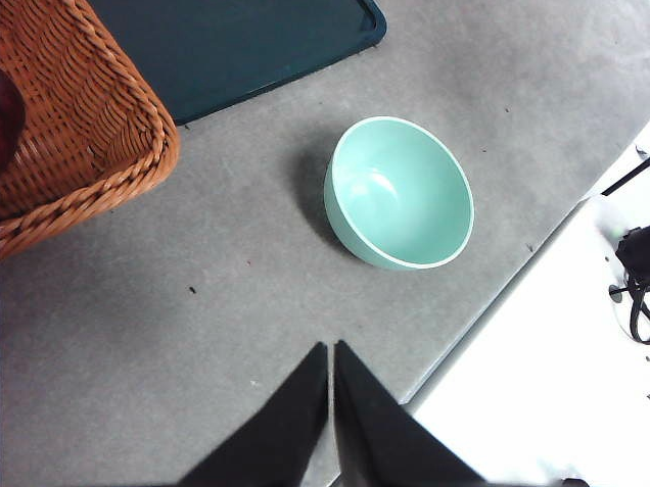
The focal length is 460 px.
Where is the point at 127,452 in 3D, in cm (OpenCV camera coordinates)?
(-11.0, 11.7, 26.2)

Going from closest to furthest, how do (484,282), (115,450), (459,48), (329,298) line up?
1. (115,450)
2. (329,298)
3. (484,282)
4. (459,48)

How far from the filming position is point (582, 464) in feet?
1.262

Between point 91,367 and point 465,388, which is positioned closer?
point 91,367

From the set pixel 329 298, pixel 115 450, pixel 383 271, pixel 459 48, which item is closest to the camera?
pixel 115 450

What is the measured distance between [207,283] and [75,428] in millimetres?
109

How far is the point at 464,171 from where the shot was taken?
1.476ft

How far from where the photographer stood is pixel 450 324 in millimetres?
381

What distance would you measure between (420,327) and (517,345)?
0.098m

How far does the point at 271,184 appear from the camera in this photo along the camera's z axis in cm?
35.7

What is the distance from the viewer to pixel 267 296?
1.067 ft

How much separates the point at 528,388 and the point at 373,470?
369mm

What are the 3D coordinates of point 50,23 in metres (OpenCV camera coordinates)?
(-0.165, -0.132, 0.282)

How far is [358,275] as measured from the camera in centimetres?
36.2

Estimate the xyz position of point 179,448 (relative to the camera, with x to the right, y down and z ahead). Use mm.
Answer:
(-85, 120, 273)

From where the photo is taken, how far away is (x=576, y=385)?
412 millimetres

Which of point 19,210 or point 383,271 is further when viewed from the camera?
point 383,271

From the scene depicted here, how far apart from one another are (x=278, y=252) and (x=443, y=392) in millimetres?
165

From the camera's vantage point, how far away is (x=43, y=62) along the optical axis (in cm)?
29.4

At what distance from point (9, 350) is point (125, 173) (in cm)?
11.6

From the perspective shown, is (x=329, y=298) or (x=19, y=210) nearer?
(x=19, y=210)

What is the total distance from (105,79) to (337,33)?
0.236 metres

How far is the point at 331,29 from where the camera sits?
434 millimetres
